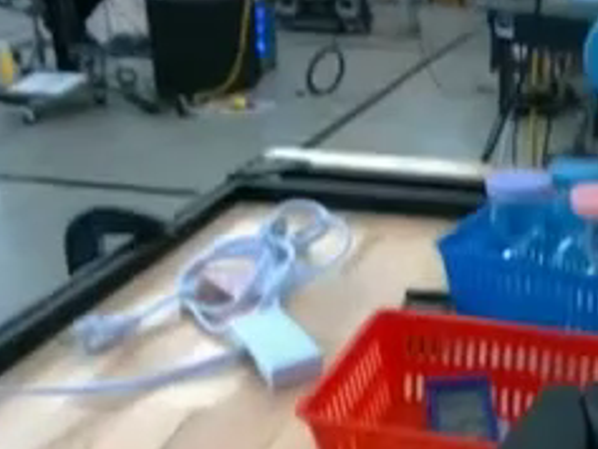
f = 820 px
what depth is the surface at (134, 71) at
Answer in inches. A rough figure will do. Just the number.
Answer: 192
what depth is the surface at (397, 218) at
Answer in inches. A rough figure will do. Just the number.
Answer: 29
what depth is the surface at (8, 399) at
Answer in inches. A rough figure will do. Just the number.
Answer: 20
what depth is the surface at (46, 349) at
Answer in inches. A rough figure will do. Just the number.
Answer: 22
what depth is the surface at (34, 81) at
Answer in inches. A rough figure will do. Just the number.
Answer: 181
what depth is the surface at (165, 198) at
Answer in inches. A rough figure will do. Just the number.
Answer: 134
